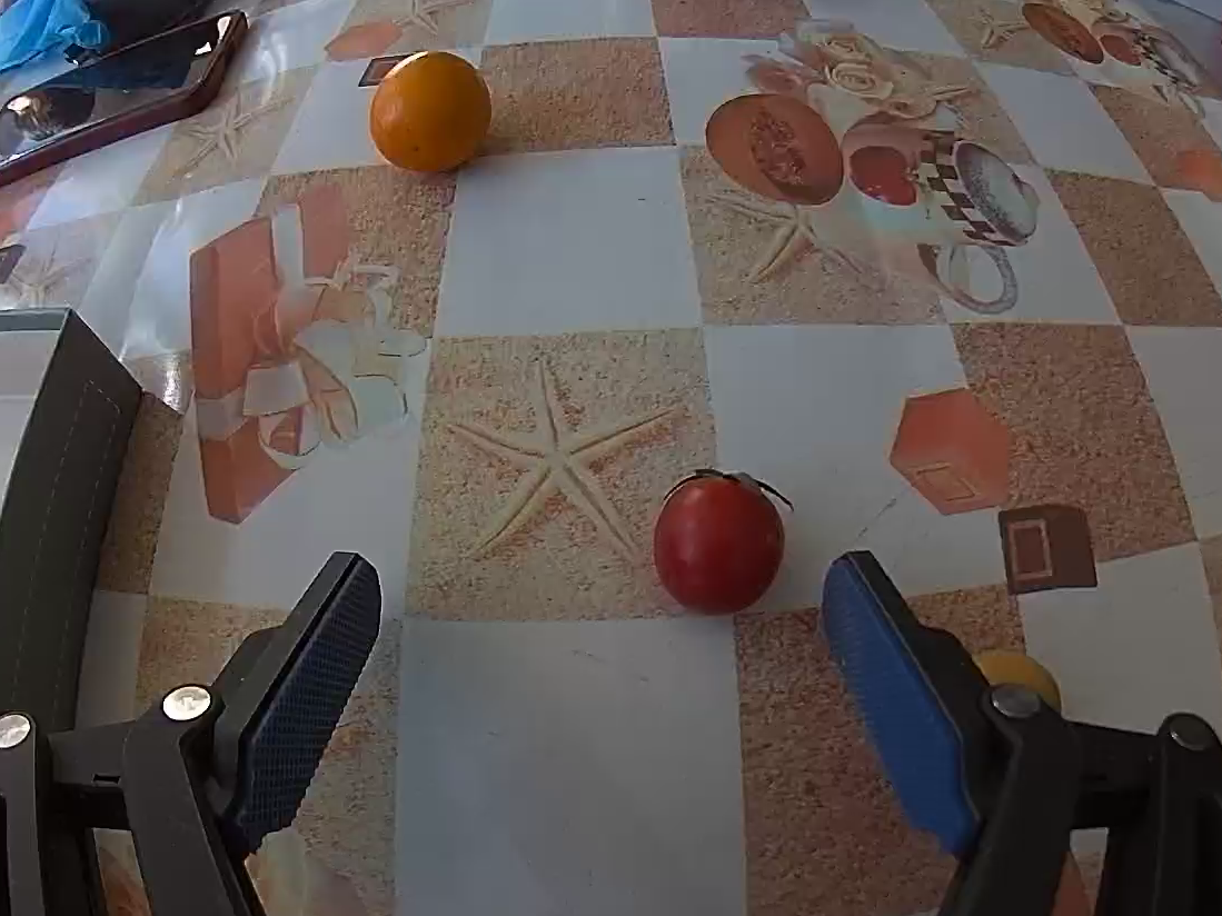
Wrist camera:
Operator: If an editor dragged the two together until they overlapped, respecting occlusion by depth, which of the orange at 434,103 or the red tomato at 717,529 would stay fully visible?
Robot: The red tomato.
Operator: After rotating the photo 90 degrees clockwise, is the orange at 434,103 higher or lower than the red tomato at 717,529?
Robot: Higher.
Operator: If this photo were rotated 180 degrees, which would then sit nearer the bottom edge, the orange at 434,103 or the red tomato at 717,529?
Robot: The orange.
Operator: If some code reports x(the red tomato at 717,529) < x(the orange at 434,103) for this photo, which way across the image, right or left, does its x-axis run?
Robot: Left.
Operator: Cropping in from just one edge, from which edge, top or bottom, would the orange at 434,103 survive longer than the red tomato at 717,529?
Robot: Bottom.
